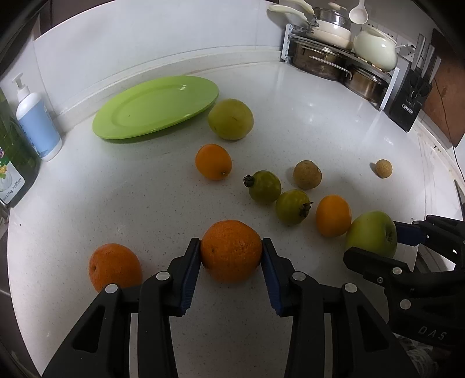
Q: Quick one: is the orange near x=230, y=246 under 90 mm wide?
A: yes
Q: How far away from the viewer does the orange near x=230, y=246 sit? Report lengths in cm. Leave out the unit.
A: 9.9
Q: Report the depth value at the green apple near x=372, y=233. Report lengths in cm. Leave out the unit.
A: 9.6
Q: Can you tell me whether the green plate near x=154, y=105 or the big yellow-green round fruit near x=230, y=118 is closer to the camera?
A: big yellow-green round fruit
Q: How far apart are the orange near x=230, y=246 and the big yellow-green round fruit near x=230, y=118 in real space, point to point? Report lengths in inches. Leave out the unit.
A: 5.2
